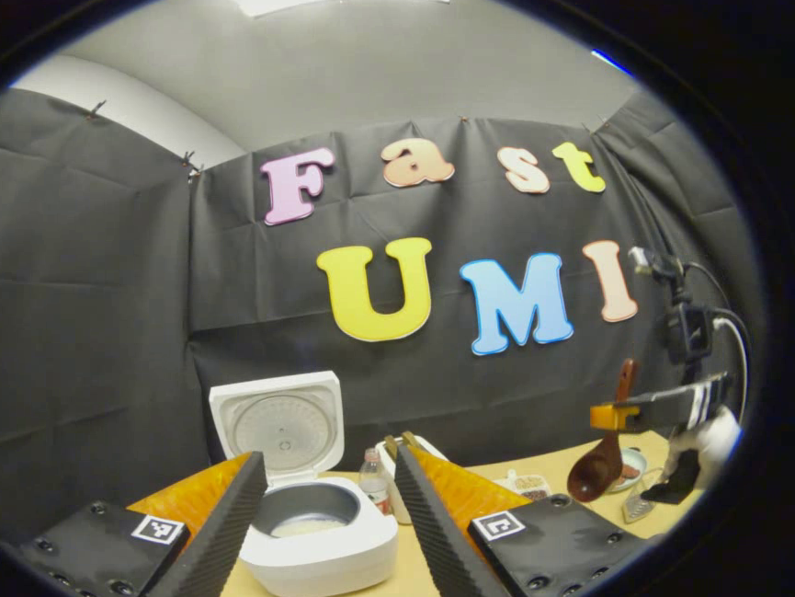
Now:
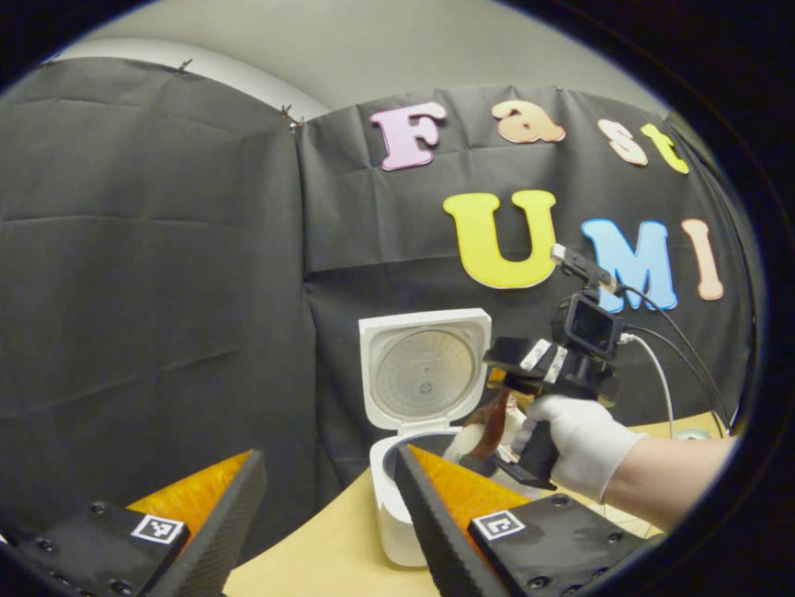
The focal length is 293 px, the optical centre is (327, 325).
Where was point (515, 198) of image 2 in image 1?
[389, 248]
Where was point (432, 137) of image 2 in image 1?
[316, 187]
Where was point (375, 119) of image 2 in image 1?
[265, 169]
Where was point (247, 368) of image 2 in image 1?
[135, 424]
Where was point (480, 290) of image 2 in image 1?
[352, 344]
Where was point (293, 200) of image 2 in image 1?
[180, 256]
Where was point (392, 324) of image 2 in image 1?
[241, 391]
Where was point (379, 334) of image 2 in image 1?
[228, 401]
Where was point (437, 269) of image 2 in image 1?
[310, 326]
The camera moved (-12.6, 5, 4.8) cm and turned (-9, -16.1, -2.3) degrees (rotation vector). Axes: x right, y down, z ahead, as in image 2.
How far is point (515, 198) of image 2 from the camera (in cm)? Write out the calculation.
Same point in image 1: (389, 248)
Lens distortion: too large to triangulate
Estimated depth ≈ 64.2 cm
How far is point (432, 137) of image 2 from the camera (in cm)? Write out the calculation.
Same point in image 1: (316, 187)
Lens distortion: too large to triangulate
Estimated depth ≈ 75.1 cm
